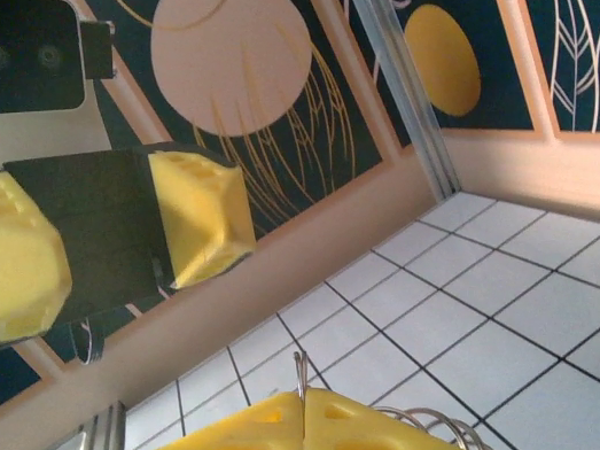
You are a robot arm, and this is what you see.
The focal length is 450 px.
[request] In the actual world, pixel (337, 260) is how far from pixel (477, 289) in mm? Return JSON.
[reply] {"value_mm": 316}
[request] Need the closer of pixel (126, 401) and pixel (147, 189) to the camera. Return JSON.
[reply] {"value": "pixel (147, 189)"}
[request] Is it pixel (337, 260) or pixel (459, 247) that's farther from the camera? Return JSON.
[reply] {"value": "pixel (337, 260)"}
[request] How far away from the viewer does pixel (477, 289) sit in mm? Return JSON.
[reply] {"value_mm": 582}
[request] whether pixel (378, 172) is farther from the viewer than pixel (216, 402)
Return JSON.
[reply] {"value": true}
